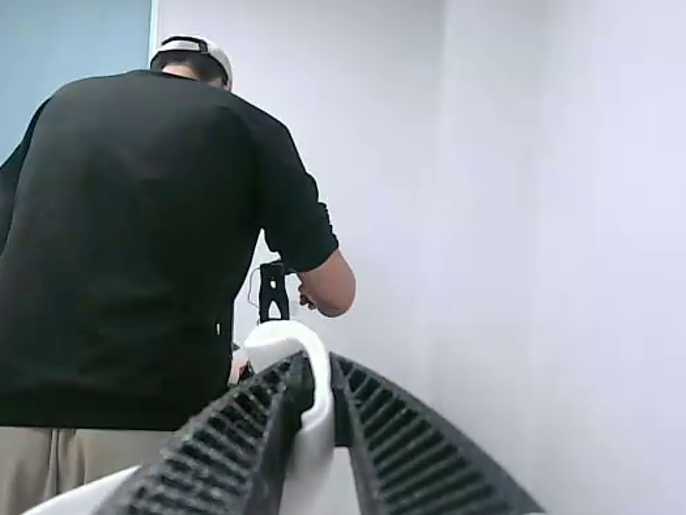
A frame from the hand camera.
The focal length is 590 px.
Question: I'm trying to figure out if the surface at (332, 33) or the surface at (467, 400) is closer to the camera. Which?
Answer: the surface at (467, 400)

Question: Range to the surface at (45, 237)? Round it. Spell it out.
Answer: sixty-nine centimetres

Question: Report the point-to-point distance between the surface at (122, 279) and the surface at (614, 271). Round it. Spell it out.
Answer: sixty-two centimetres

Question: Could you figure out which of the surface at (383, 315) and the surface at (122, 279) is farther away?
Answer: the surface at (383, 315)

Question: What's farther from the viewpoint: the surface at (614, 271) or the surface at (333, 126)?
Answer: the surface at (333, 126)

